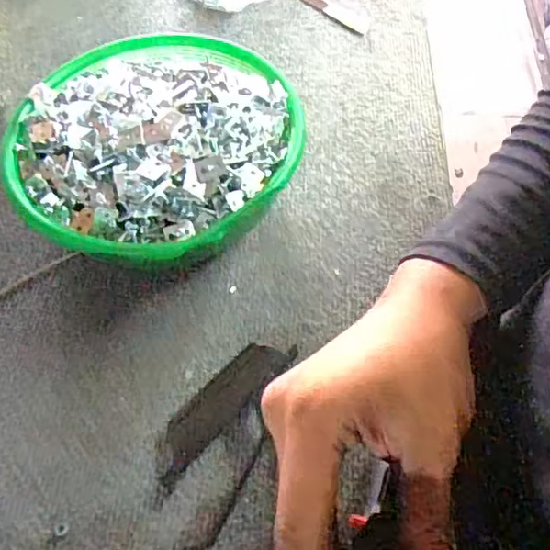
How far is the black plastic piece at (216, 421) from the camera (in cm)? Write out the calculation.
Opposite edges: (158, 478), (296, 349)
True span ≈ 13.1 cm
Span in pixels = √((296 - 158)² + (478 - 349)²) = 189 px
Focal length ≈ 580 px
Depth = focal length · true span / span in pixels = 580 · 13.1 / 189 = 40.2 cm
